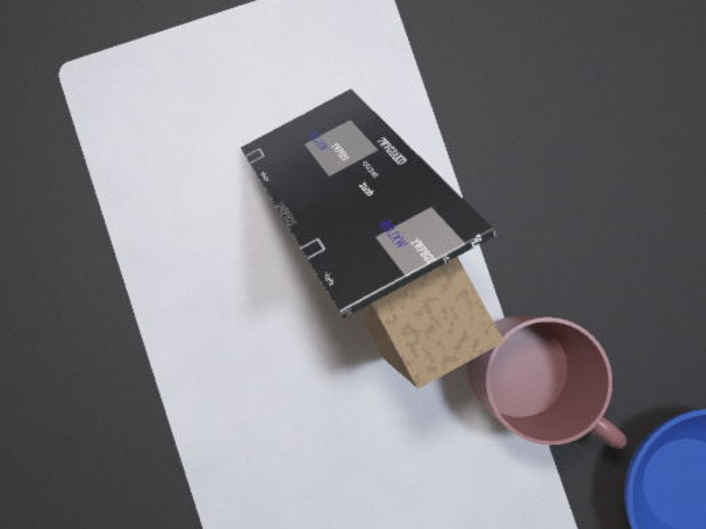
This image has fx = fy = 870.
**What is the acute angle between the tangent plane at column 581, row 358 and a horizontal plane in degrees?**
87

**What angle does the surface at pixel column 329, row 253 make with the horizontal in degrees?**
54

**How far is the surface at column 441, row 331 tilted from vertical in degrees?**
90

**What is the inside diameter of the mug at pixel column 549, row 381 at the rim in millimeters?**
70

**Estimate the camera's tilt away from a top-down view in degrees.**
5

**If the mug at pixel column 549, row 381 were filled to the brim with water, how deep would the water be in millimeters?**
64

